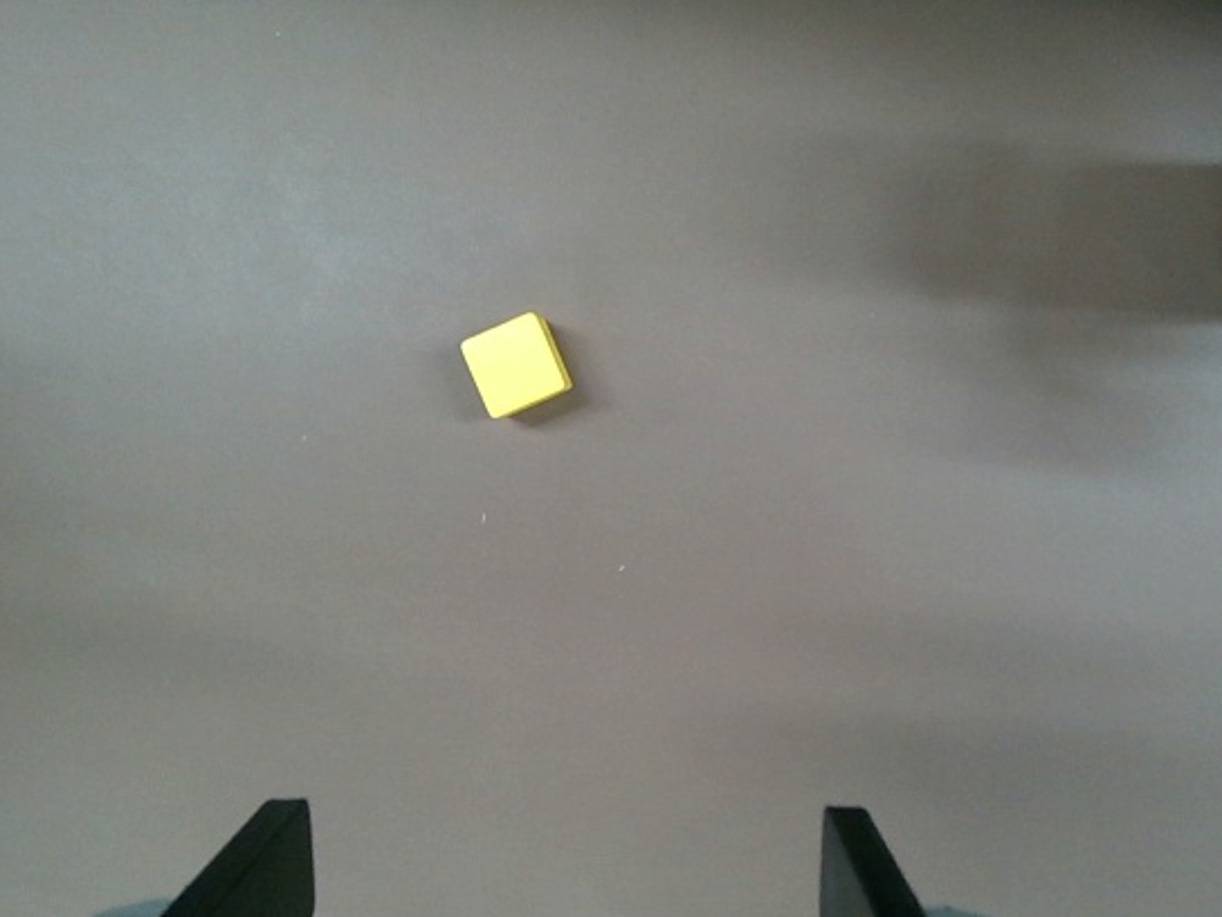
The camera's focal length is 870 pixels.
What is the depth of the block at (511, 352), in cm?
51.0
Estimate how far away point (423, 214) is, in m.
0.555
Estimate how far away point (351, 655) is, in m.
0.596
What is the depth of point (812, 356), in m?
0.560
